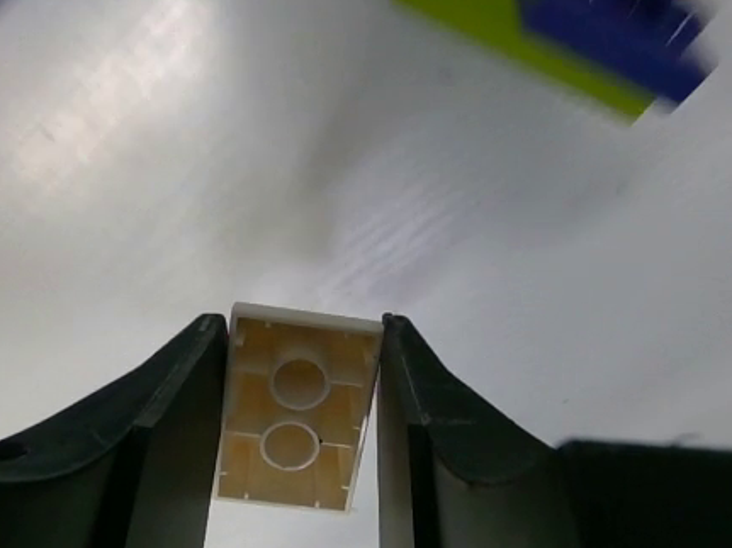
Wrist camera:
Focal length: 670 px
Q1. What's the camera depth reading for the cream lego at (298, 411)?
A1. 14.2 centimeters

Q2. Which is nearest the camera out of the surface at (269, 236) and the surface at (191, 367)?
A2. the surface at (191, 367)

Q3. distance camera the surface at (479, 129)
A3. 17.8 centimeters

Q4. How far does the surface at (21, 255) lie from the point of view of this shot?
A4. 18.7 centimeters

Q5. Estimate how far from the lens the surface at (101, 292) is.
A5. 19.5 centimeters

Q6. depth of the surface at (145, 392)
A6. 9.6 centimeters

